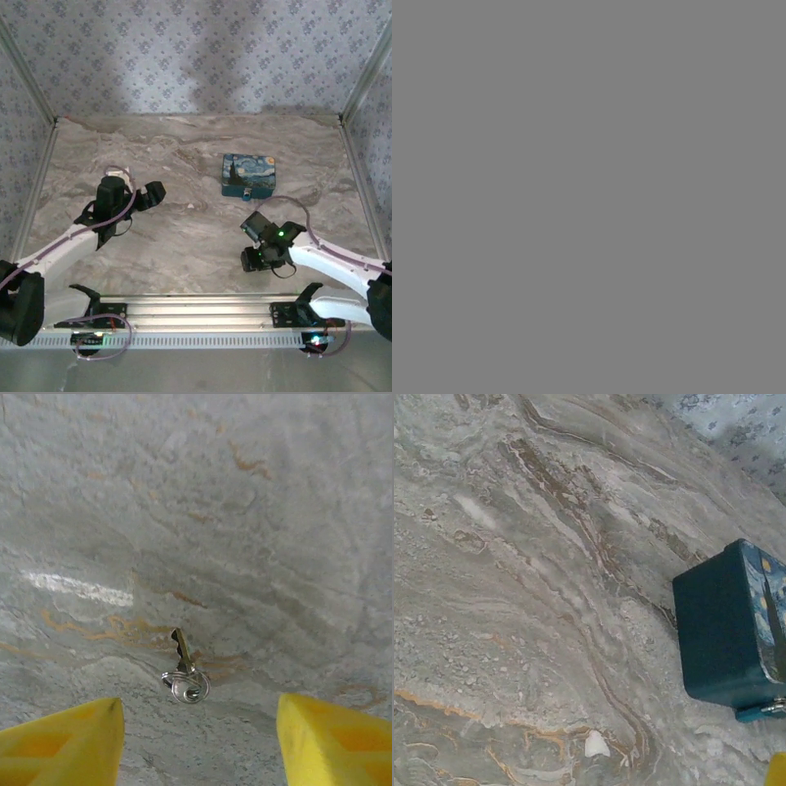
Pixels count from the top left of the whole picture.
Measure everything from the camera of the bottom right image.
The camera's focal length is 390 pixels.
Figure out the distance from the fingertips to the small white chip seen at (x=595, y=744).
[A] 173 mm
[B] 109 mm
A
